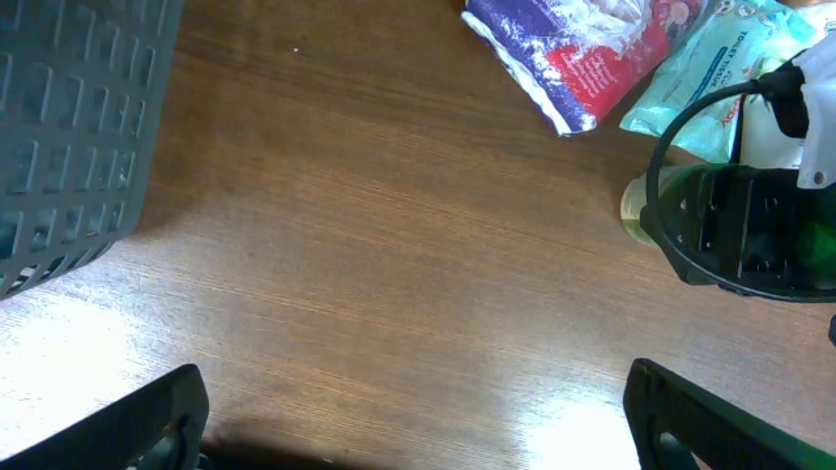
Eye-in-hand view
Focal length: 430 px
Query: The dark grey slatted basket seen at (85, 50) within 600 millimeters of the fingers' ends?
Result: Yes
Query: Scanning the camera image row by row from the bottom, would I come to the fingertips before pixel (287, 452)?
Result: No
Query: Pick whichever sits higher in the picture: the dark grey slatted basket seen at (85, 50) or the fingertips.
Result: The dark grey slatted basket seen at (85, 50)
